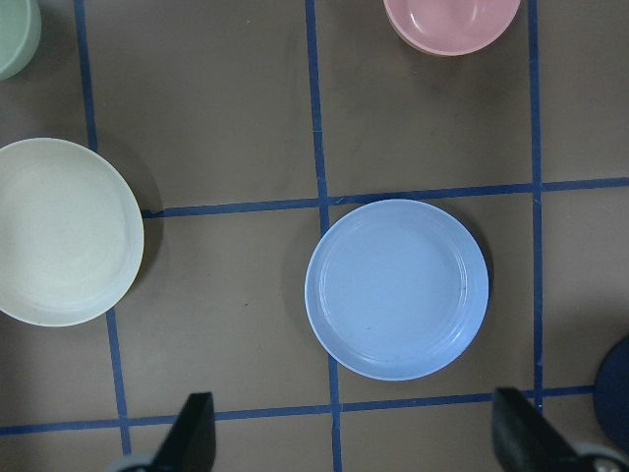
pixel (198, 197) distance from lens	50 centimetres.
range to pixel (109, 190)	49 centimetres.
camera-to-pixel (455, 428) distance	54 centimetres.
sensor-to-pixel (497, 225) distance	51 centimetres.
